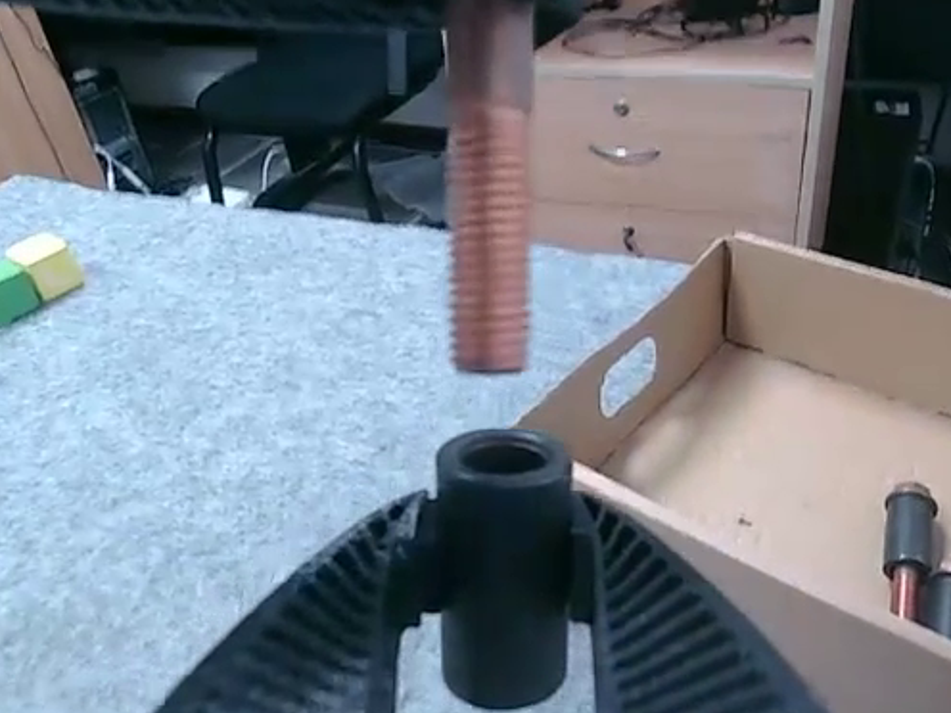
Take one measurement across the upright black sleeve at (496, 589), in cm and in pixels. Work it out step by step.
Physical span: about 4.2 cm
Endpoints: (493, 708), (502, 430)
Apparent span = sqrt((502 - 493)^2 + (708 - 430)^2) = 278 px
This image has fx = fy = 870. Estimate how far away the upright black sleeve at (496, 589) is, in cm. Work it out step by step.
Depth = focal length * physical span / apparent span = 870 * 4.2 / 278 = 13.1 cm
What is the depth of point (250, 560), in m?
0.375
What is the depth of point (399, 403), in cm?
44.1
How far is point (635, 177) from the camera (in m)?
1.205
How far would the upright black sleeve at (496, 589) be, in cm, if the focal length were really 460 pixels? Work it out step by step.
Depth = focal length * physical span / apparent span = 460 * 4.2 / 278 = 6.9 cm
